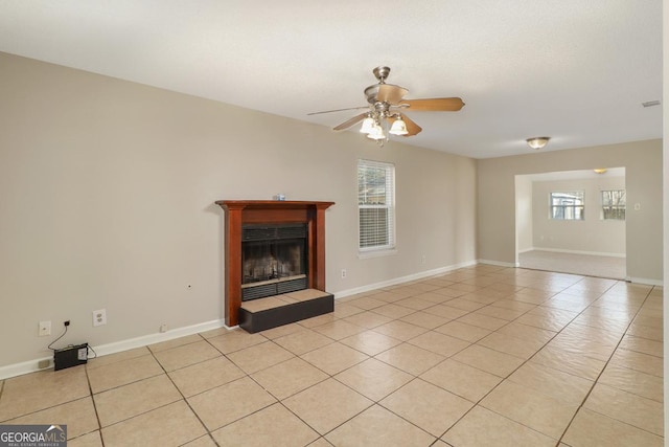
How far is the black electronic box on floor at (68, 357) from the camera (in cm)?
258.0
